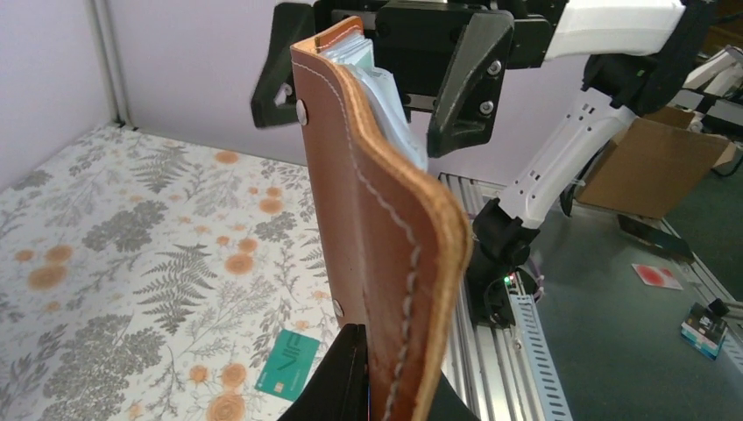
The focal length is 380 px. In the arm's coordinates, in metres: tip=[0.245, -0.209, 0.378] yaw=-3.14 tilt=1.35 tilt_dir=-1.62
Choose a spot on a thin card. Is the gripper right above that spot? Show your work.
Thin card: at (282, 377)
Where the gripper would land: below the picture
Offset right in the picture ≈ -0.048 m
Offset up in the picture ≈ 0.180 m
Picture right, in the arm's axes = (cos(yaw), sin(yaw)) = (cos(-3.14), sin(-3.14)) = (-1.000, -0.002)
Picture up, in the arm's axes = (-sin(yaw), cos(yaw)) = (0.002, -1.000)
Move = offset right × picture right + offset up × picture up = -0.048 × (-1.000, -0.002) + 0.180 × (0.002, -1.000) = (0.048, -0.180) m
Goal = tip + move = (0.245, -0.209) + (0.048, -0.180) = (0.293, -0.389) m
Distance to move = √(0.048² + (-0.180)²) = 0.186 m
Lined up (within 0.02 m)? 0.186 ≥ 0.02, so no
